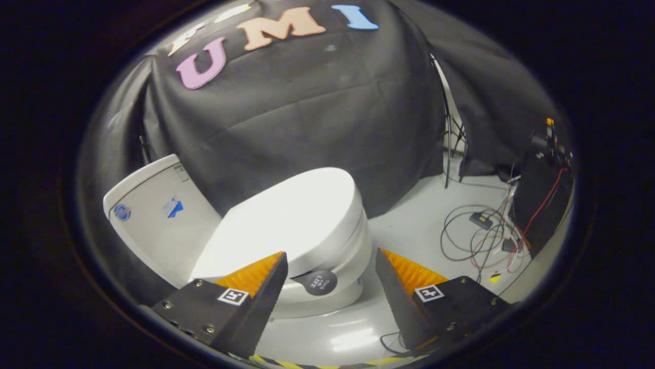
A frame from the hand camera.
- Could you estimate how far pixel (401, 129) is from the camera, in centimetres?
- ~67.0 cm
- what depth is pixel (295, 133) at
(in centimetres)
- ~66.2 cm
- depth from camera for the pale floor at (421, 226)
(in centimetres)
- ~67.6 cm
